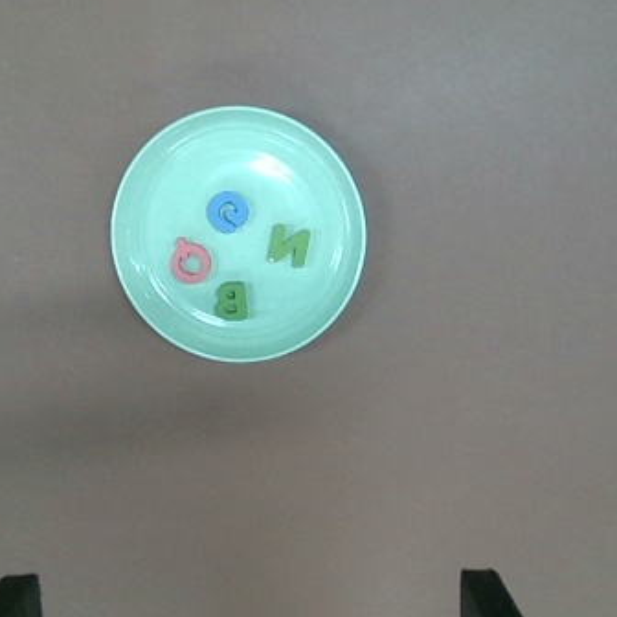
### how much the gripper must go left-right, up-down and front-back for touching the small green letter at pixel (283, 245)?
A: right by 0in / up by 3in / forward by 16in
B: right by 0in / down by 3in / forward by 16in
A: right by 0in / up by 3in / forward by 16in

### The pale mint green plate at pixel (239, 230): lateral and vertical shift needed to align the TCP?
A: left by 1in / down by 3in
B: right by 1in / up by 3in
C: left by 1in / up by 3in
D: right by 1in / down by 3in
C: left by 1in / up by 3in

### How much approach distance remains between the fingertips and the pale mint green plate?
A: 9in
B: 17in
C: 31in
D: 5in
B: 17in

